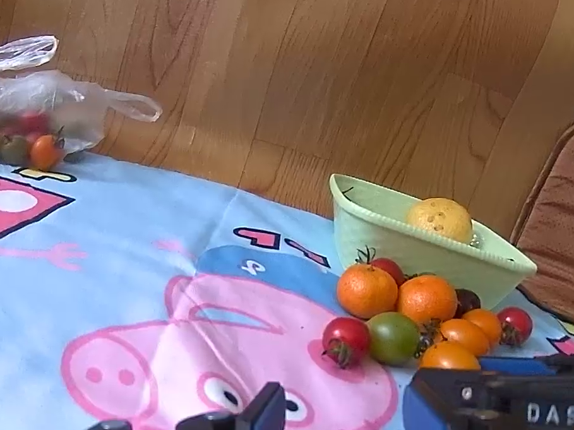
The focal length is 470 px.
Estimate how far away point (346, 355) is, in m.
0.233
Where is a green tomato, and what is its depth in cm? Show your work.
Location: (394, 333)
Opposite edges: (391, 312), (396, 365)
Size in the image = √((396 − 391)² + (365 − 312)²) = 53 px
Real size ≈ 2.9 cm
Distance = focal length × real size / size in the image = 470 × 2.9 / 53 = 25.7 cm
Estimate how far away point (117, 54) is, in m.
0.440
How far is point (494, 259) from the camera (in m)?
0.336
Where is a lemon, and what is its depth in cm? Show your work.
Location: (439, 216)
Opposite edges: (412, 206), (472, 226)
Size in the image = √((472 − 412)² + (226 − 206)²) = 63 px
Real size ≈ 6.2 cm
Distance = focal length × real size / size in the image = 470 × 6.2 / 63 = 46.3 cm
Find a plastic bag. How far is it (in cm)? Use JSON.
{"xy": [18, 130], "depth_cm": 32.2}
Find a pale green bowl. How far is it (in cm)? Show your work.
Location: (355, 233)
Opposite edges: (334, 218), (533, 274)
Size in the image = √((533 − 334)² + (274 − 218)²) = 207 px
Real size ≈ 16.1 cm
Distance = focal length × real size / size in the image = 470 × 16.1 / 207 = 36.6 cm
